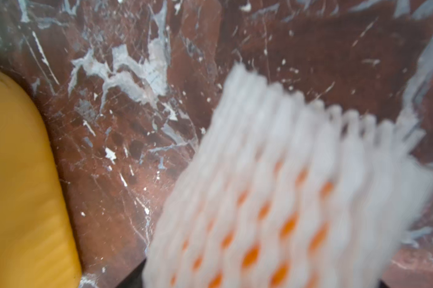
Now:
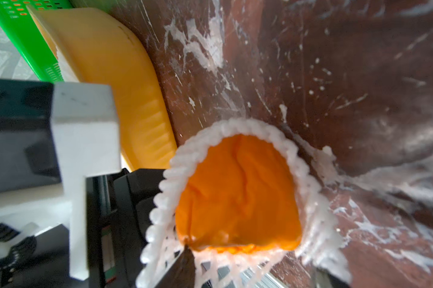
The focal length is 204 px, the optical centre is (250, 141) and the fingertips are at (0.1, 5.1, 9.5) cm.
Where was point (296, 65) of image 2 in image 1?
[261, 71]
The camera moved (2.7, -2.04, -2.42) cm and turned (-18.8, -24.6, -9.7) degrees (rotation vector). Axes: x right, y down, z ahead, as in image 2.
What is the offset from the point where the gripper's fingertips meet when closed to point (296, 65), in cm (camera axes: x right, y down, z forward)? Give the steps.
Same point in image 1: (261, 71)
Lens distortion: small
Without the rotation = (261, 71) rotated by (18.8, 24.6, 9.7) degrees = (396, -25)
Parallax in x = 396 − 296 = 100 px
Pixels from centre = 396 − 250 = 146 px
Depth = (focal length × move right − pixels from centre × move ahead) / parallax = (204 × 2.7 − 146 × (-2.42)) / 100 = (550.8 − (-353.32)) / 100 = 904.12 / 100 = 9.0 cm
Right of the camera ≈ 2.1 cm
Down from the camera ≈ -3.2 cm
From the fingertips = (right, down, depth) − fingertips = (2.1, -3.2, 9.0) − (0.1, 5.1, 9.5) = (2.0, -8.3, -0.5) cm
Is that point where the fingertips would close? no
